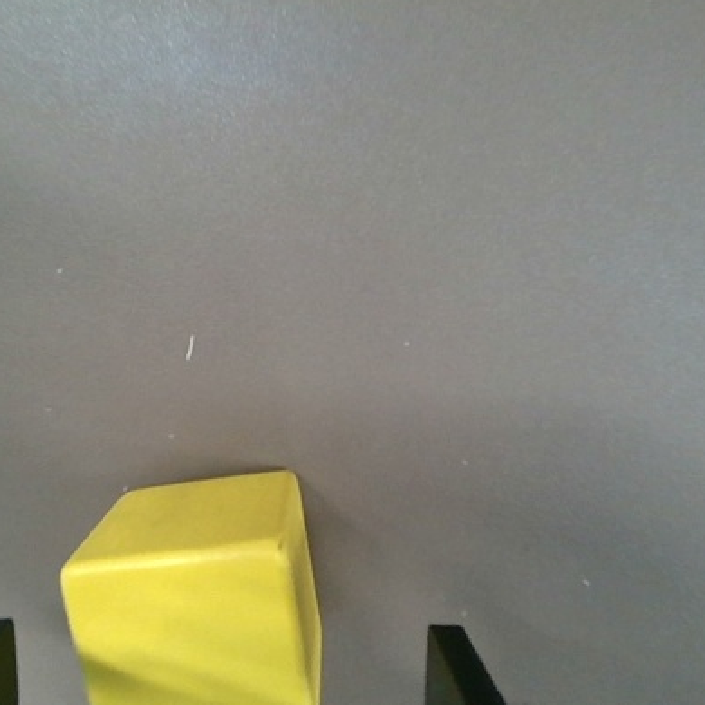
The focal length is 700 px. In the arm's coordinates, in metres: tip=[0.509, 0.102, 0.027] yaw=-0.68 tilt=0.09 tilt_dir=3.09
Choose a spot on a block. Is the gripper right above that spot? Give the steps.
Block: at (201, 619)
Going straight down, the gripper lands at: (227, 642)
Error right in the image ≈ -0.003 m
Error up in the image ≈ 0.015 m
Image right, in the arm's axes = (cos(yaw), sin(yaw)) = (cos(-0.68), sin(-0.68)) = (0.778, -0.629)
Image up, in the arm's axes = (-sin(yaw), cos(yaw)) = (0.629, 0.778)
Move = error right × image right + error up × image up = -0.003 × (0.778, -0.629) + 0.015 × (0.629, 0.778) = (0.007, 0.014) m
New position = tip + move = (0.509, 0.102) + (0.007, 0.014) = (0.516, 0.116) m
Length of the move = √(0.007² + 0.014²) = 0.016 m
Lined up (within 0.02 m)? 0.016 < 0.02, so yes
